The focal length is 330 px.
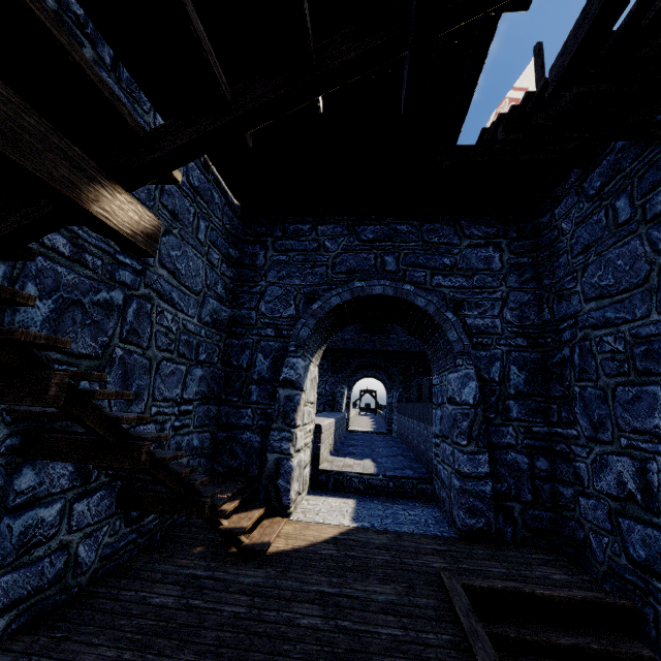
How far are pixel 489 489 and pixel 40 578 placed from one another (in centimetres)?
567

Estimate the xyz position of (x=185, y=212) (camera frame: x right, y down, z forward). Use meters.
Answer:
(-2.20, -1.79, 5.01)

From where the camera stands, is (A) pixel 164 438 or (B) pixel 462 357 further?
(B) pixel 462 357

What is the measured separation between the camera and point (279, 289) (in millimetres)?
6703

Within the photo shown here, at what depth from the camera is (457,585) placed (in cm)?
382

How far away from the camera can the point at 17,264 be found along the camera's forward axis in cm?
267

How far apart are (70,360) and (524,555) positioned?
20.8ft

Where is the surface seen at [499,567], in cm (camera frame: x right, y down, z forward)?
(227, 319, 444)

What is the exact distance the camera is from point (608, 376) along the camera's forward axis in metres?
4.38

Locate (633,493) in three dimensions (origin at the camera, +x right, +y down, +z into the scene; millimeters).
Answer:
(3579, 1921, 3902)

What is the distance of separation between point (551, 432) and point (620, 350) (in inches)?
76.3

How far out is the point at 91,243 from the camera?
3.36m

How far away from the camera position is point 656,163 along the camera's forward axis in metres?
3.76

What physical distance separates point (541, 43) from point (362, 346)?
12973 millimetres

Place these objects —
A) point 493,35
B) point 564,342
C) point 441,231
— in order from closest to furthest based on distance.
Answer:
point 493,35 < point 564,342 < point 441,231

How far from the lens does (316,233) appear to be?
271 inches

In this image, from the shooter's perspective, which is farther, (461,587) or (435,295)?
(435,295)

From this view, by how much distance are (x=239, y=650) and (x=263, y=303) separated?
5.11m

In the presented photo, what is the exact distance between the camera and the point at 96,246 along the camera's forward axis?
3426 mm

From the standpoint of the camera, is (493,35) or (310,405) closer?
(493,35)

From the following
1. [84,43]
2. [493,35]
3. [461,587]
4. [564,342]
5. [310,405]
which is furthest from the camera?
[310,405]

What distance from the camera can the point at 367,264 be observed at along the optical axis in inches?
260

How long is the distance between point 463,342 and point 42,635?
6246 millimetres
